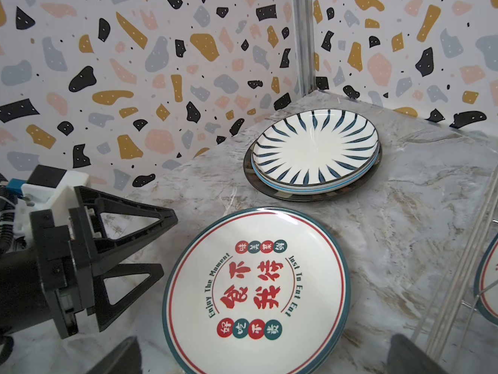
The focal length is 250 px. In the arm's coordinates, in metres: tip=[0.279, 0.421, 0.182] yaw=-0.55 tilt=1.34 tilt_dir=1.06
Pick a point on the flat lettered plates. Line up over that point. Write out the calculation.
Flat lettered plates: pixel (258, 297)
Where the gripper would land: below the image
Offset right in the image ≈ -0.032 m
Offset up in the image ≈ 0.108 m
Image right, in the arm's axes = (cos(yaw), sin(yaw)) = (cos(-0.55), sin(-0.55)) = (0.853, -0.523)
Image up, in the arm's axes = (-sin(yaw), cos(yaw)) = (0.523, 0.853)
Move = offset right · image right + offset up · image up = -0.032 · (0.853, -0.523) + 0.108 · (0.523, 0.853) = (0.029, 0.109) m
Target = tip + move = (0.279, 0.421) + (0.029, 0.109) = (0.308, 0.530) m
Length of the move = √(0.029² + 0.109²) = 0.113 m
Lined up already (within 0.02 m)? 0.113 ≥ 0.02, so no
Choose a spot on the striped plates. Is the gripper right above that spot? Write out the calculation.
Striped plates: pixel (316, 148)
Where the gripper would land: below the image
Offset right in the image ≈ 0.069 m
Offset up in the image ≈ 0.337 m
Image right, in the arm's axes = (cos(yaw), sin(yaw)) = (cos(-0.55), sin(-0.55)) = (0.853, -0.523)
Image up, in the arm's axes = (-sin(yaw), cos(yaw)) = (0.523, 0.853)
Move = offset right · image right + offset up · image up = 0.069 · (0.853, -0.523) + 0.337 · (0.523, 0.853) = (0.235, 0.251) m
Target = tip + move = (0.279, 0.421) + (0.235, 0.251) = (0.514, 0.672) m
Length of the move = √(0.235² + 0.251²) = 0.344 m
Lined up (within 0.02 m)? 0.344 ≥ 0.02, so no
